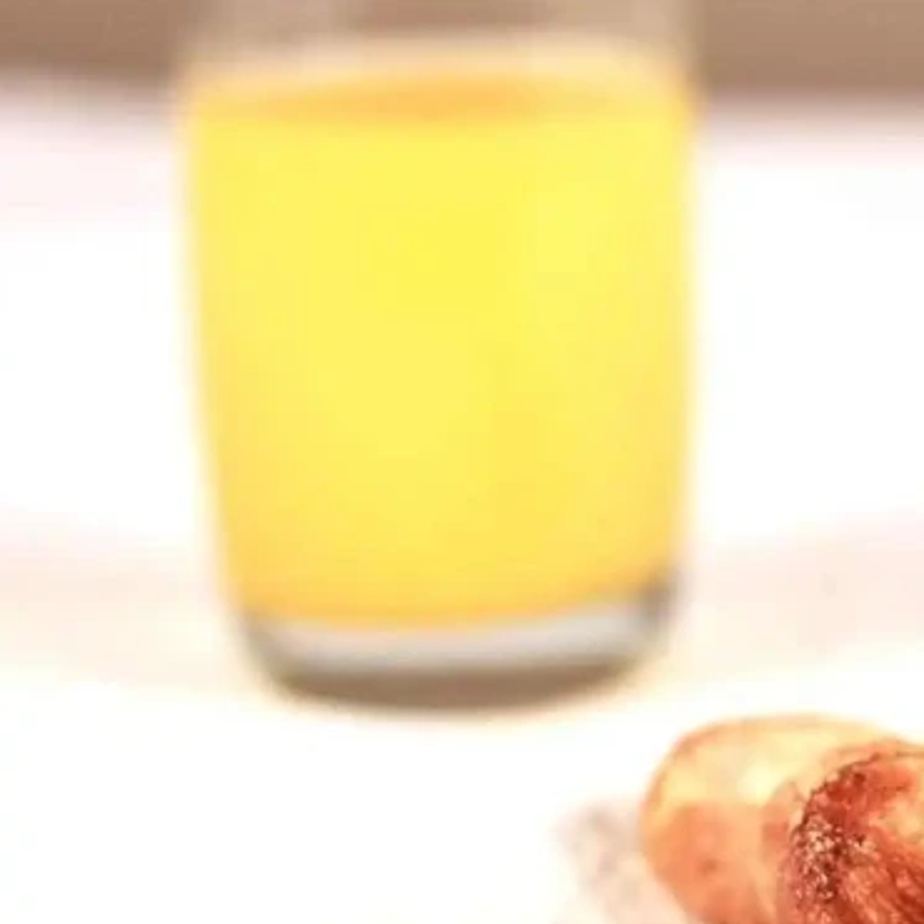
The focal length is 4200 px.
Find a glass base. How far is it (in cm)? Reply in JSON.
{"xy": [463, 653], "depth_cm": 60.6}
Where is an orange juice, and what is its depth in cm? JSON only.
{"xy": [440, 330], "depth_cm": 59.7}
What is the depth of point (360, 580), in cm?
60.5
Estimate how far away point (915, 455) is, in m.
0.75
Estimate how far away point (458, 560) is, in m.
0.60
